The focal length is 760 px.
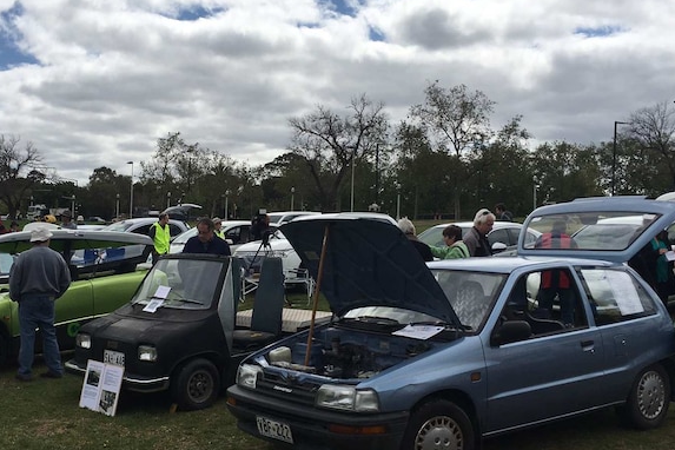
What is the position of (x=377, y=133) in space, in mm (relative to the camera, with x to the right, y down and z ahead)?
(3010, -6970, 58761)

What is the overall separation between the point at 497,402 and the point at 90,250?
646 cm

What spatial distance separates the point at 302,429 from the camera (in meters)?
4.96

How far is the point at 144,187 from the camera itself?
241 feet

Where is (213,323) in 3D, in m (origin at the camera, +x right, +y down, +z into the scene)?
(-1.20, 0.95, 7.23)

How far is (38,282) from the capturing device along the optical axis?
8.00 meters

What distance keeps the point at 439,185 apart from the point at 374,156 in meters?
6.44

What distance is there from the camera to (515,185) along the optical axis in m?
58.9

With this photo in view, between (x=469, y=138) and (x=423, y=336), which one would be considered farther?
(x=469, y=138)

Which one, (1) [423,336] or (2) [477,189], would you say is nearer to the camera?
(1) [423,336]

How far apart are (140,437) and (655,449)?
162 inches

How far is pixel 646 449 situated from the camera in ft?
19.7

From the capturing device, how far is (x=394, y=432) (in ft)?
15.7

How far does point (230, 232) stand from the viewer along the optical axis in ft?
61.5

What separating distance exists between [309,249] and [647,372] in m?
2.98

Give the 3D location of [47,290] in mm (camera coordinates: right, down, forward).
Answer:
(-3169, 713, 8041)

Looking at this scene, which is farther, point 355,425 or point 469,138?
point 469,138

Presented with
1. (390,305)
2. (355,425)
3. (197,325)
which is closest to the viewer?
(355,425)

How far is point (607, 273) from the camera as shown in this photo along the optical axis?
6.55 metres

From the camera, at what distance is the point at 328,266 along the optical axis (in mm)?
6297

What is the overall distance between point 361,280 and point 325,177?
55.9 meters

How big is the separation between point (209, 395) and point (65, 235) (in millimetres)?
3794

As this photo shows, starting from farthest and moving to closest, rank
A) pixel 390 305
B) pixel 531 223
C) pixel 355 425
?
1. pixel 531 223
2. pixel 390 305
3. pixel 355 425
